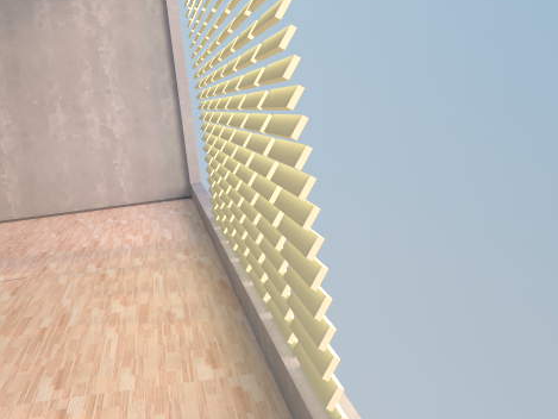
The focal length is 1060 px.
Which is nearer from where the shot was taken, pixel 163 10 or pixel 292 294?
pixel 292 294

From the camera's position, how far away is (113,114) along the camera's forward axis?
962cm

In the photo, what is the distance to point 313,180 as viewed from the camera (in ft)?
7.42

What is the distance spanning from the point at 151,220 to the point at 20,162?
2.00 m

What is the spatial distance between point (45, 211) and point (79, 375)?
625cm

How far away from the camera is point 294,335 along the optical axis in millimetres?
2943

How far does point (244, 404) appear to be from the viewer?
3052mm

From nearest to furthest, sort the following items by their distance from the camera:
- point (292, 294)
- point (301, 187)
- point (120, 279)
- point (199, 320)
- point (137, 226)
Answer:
1. point (301, 187)
2. point (292, 294)
3. point (199, 320)
4. point (120, 279)
5. point (137, 226)

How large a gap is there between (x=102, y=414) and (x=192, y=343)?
82cm

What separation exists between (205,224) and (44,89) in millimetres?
3006

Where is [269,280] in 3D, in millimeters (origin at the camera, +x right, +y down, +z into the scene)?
(-33, 224, 3415)

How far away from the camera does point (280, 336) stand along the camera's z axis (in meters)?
3.22

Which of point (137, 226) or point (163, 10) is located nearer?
point (137, 226)

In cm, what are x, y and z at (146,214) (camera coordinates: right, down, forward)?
(-109, 5, 872)

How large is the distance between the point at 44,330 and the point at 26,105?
18.0 feet

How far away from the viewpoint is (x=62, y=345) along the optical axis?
4070mm

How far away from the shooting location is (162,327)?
4.20m

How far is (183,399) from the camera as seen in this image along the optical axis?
3.16m

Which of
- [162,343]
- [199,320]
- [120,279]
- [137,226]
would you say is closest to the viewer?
[162,343]

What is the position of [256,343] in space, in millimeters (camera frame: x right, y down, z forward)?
(-83, 466, 3767)

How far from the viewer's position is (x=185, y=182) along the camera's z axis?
976 cm

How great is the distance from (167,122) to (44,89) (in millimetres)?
1174

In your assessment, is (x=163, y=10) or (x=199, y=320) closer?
(x=199, y=320)
